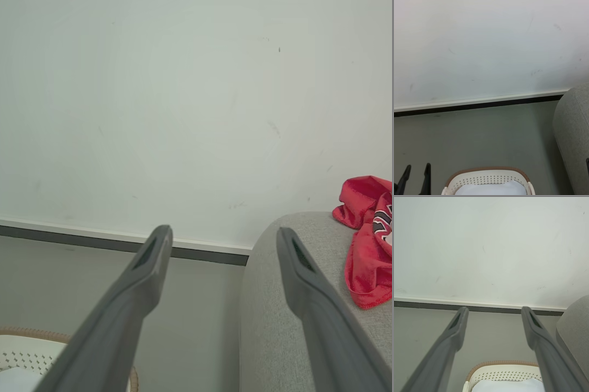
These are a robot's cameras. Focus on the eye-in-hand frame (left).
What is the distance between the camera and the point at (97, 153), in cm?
73.8

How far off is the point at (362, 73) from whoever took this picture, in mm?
555

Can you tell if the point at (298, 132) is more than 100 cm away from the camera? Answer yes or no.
No.

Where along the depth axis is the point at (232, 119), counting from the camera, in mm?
644

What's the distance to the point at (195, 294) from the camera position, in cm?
71.7

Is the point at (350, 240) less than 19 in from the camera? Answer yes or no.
Yes.

